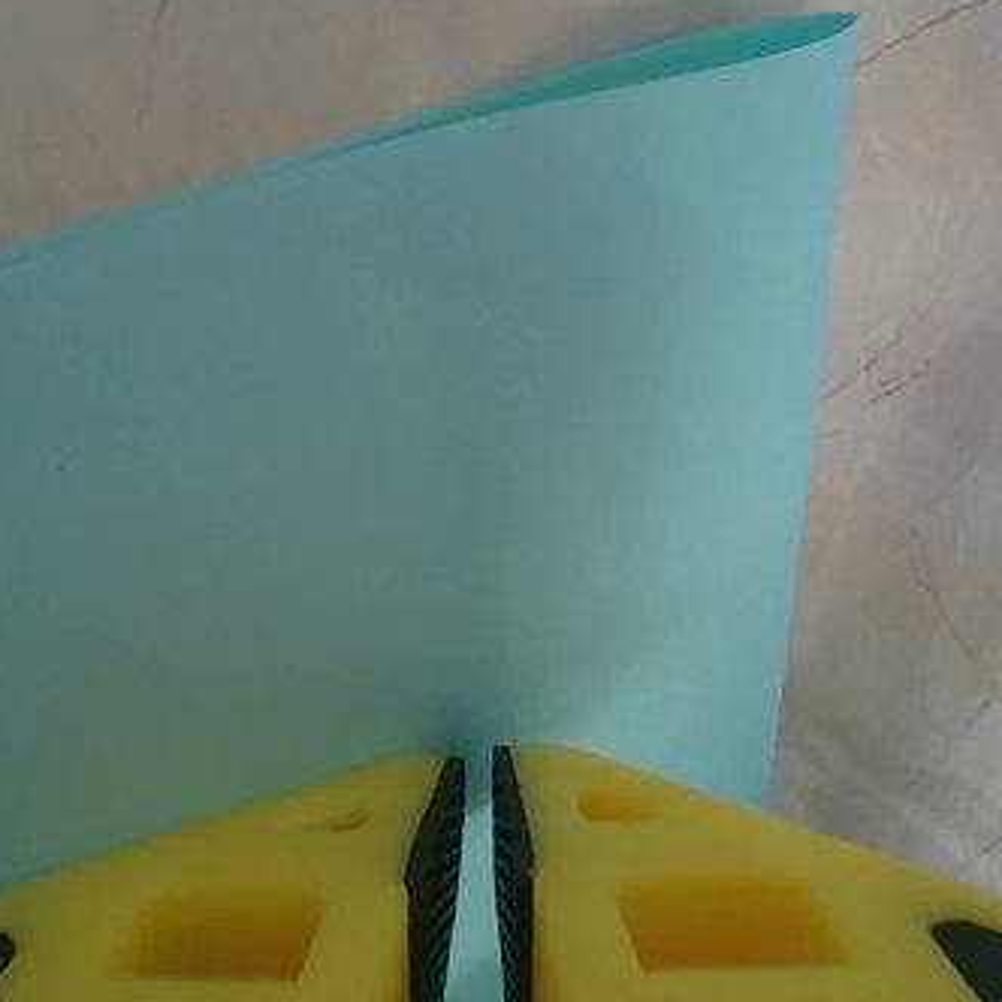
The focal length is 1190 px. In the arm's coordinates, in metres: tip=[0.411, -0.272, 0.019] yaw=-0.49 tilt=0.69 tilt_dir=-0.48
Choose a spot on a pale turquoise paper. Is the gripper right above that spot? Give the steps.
Pale turquoise paper: pixel (4, 562)
Spot straight below the gripper: (450, 790)
Error right in the picture ~ -0.031 m
Error up in the picture ~ 0.037 m
Picture right, in the arm's axes = (cos(yaw), sin(yaw)) = (cos(-0.49), sin(-0.49)) = (0.882, -0.471)
Picture up, in the arm's axes = (-sin(yaw), cos(yaw)) = (0.471, 0.882)
Move = error right * picture right + error up * picture up = -0.031 * (0.882, -0.471) + 0.037 * (0.471, 0.882) = (-0.010, 0.047) m
Target = tip + move = (0.411, -0.272) + (-0.010, 0.047) = (0.401, -0.225) m
Distance to move = sqrt((-0.010)**2 + 0.047**2) = 0.048 m
Lined up (within 0.02 m)? 0.048 >= 0.02, so no
